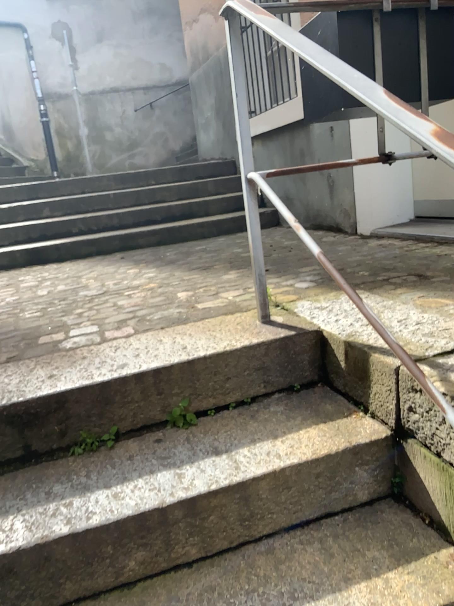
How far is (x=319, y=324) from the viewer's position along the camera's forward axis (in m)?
1.50

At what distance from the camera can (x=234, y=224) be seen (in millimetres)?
4164

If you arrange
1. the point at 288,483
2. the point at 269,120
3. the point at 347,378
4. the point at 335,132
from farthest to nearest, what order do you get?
the point at 269,120, the point at 335,132, the point at 347,378, the point at 288,483

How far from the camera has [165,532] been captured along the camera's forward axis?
108cm

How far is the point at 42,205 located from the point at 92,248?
82cm

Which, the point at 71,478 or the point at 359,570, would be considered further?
the point at 71,478

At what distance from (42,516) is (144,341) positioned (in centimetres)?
58

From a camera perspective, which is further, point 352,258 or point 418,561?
point 352,258

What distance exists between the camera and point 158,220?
13.9 ft

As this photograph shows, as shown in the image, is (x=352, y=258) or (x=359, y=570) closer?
(x=359, y=570)

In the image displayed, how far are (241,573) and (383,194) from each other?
8.14ft

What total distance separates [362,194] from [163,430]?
225 centimetres

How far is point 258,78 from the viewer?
4.47 m

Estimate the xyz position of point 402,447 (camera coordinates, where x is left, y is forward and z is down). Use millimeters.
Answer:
(-417, 1203, 358)

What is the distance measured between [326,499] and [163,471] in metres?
0.39

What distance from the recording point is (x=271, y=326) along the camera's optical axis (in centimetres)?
150

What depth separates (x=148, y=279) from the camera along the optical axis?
253cm

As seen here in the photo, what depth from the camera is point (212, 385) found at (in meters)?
1.40

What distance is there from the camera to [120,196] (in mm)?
4566

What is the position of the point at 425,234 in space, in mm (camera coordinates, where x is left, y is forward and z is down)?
(-1045, 2656, -324)

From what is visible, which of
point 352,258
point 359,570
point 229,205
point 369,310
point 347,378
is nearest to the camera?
point 359,570

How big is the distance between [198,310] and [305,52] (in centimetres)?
97

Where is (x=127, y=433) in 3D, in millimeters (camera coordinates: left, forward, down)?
(261, 1346, 363)
